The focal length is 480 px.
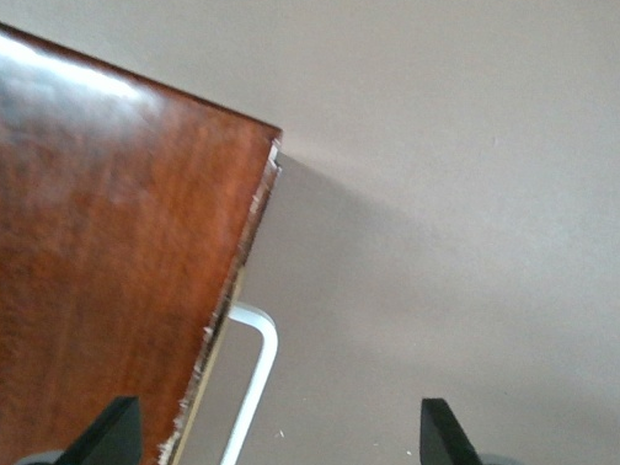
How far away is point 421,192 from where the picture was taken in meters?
0.410

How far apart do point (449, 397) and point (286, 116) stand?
0.291m

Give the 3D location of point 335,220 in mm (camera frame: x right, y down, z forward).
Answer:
(21, -10, 409)

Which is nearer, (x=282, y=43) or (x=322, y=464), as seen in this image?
(x=282, y=43)

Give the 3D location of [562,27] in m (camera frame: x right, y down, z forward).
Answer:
(0.212, -0.172, 0.400)

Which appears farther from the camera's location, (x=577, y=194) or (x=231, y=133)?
(x=577, y=194)

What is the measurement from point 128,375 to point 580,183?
0.396 m

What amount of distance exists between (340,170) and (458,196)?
105 mm

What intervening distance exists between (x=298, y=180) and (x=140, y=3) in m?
0.187

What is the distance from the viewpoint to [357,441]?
1.422 feet

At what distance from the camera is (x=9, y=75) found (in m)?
0.183

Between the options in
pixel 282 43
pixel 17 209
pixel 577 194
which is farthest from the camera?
pixel 577 194

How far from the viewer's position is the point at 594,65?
40.5cm

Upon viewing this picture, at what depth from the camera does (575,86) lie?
1.333 feet

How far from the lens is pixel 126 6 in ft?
1.244

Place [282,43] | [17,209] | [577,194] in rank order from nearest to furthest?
[17,209]
[282,43]
[577,194]

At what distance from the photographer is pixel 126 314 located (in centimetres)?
19.6

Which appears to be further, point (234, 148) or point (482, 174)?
point (482, 174)

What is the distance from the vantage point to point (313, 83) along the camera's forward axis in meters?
0.394

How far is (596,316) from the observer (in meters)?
0.433

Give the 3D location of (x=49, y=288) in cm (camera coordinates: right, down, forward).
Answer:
(-10.6, 2.3, 19.3)

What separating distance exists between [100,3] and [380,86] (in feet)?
0.766

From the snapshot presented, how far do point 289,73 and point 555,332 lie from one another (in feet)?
1.085
